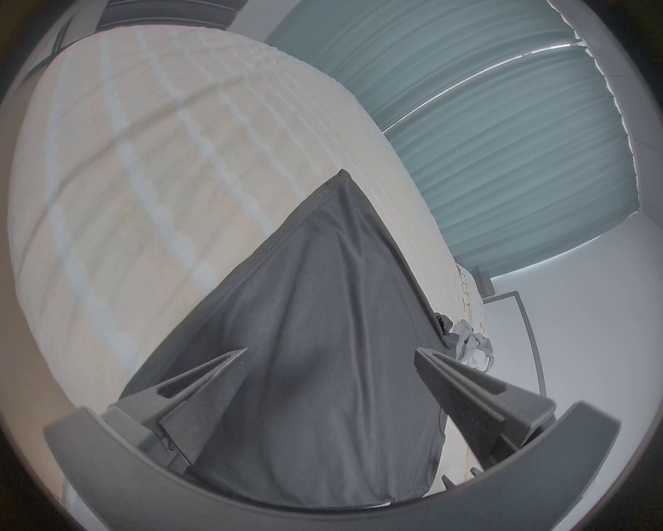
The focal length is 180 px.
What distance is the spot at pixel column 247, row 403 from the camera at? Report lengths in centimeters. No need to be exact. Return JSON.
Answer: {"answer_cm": 10}
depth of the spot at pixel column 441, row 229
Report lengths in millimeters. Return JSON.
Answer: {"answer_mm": 1495}
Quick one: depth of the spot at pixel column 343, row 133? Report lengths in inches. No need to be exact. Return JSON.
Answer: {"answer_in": 17}
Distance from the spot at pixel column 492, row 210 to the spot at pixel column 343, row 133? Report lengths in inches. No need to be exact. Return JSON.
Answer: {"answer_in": 61}
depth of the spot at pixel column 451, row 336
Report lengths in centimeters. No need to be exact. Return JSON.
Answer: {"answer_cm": 46}
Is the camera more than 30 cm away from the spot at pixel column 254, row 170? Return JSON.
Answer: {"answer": false}
